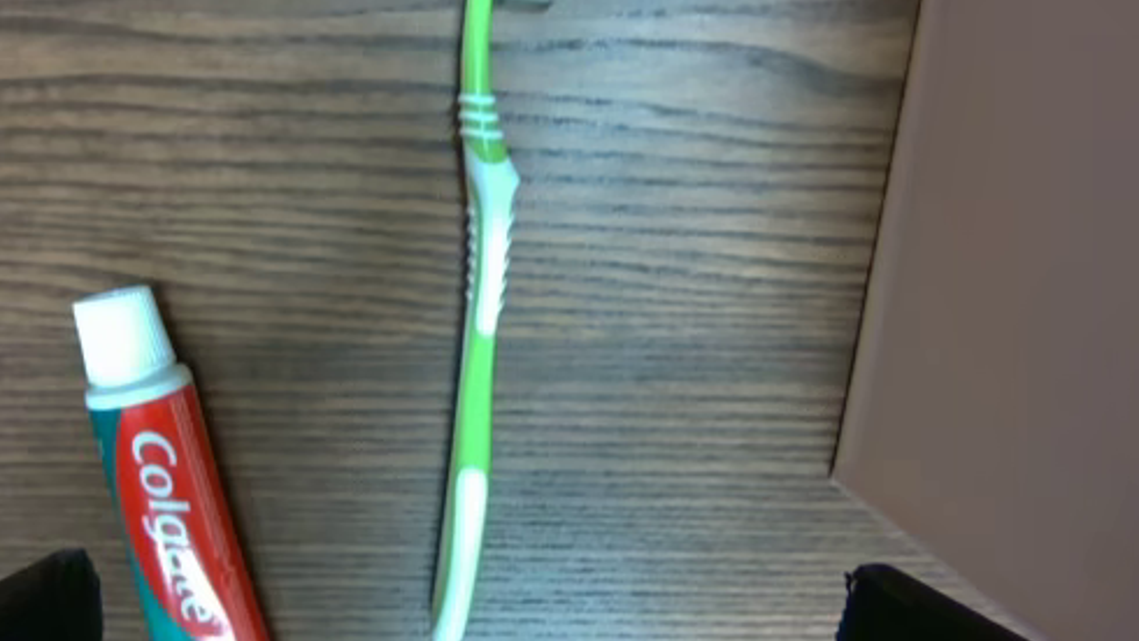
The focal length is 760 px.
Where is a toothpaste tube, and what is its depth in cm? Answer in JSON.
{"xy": [208, 632], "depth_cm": 17.0}
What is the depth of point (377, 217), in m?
0.171
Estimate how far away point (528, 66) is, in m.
0.166
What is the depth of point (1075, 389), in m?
0.114
